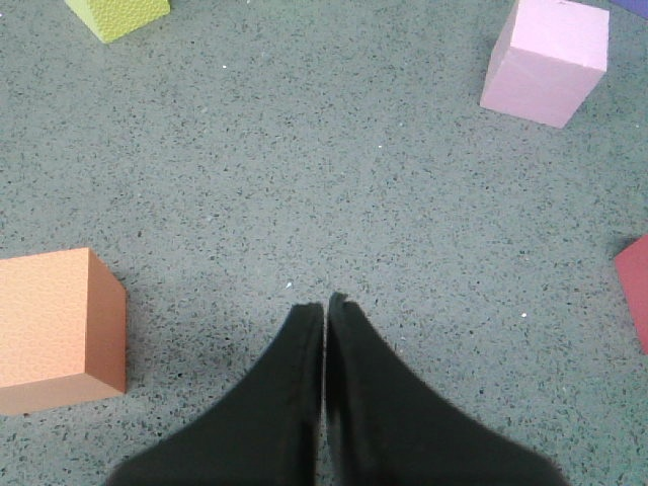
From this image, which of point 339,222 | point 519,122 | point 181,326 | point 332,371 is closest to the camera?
point 332,371

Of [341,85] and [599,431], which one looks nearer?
[599,431]

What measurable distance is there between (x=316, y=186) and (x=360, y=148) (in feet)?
0.149

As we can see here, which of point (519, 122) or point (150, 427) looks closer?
point (150, 427)

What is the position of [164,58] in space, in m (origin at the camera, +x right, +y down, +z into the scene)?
(-0.122, -0.124, 0.381)

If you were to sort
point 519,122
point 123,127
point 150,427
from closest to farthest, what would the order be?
point 150,427 → point 123,127 → point 519,122

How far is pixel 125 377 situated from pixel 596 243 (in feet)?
0.979

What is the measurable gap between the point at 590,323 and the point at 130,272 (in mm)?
277

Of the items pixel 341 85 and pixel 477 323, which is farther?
pixel 341 85

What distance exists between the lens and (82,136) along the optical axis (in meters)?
0.343

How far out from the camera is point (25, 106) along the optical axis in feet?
1.156

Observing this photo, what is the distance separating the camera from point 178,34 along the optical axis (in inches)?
15.49

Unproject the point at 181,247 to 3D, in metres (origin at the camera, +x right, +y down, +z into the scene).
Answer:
(-0.089, 0.017, 0.308)

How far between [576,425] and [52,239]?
321mm

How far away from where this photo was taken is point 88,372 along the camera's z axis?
0.715 feet

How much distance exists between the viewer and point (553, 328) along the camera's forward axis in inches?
11.69

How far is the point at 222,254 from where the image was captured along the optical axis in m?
0.307

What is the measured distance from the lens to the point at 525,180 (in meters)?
0.346

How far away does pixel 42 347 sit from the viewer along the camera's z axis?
0.216m

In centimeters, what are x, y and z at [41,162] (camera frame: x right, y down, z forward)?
(-18.8, -3.8, 33.1)

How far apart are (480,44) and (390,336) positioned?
258 millimetres

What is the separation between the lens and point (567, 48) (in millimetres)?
324
